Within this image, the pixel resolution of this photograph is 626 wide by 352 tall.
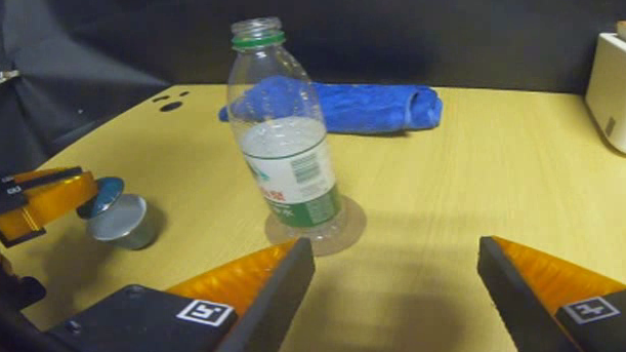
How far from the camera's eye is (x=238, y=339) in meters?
0.079

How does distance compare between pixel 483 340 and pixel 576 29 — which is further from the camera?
pixel 576 29

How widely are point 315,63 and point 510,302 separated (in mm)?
563

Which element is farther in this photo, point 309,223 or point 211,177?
point 211,177

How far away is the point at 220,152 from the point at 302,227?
0.790ft

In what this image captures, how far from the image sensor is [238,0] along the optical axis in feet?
1.703

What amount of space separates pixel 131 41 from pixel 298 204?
2.267 feet

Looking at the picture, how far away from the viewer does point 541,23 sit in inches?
15.54

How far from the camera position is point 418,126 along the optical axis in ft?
1.406

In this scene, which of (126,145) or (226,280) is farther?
(126,145)

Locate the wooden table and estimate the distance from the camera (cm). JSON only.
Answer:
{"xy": [556, 212], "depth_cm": 26.2}

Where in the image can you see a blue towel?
(351, 107)

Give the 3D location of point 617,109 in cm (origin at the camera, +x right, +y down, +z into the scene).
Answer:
(39.3, -9.5, 30.1)

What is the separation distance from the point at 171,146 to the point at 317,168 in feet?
1.167

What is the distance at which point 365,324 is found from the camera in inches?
8.53

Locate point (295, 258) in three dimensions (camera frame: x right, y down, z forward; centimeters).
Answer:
(-0.8, 3.7, 13.3)

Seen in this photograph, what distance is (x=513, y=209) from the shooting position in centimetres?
28.1

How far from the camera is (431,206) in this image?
0.309m

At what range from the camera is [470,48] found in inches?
18.58
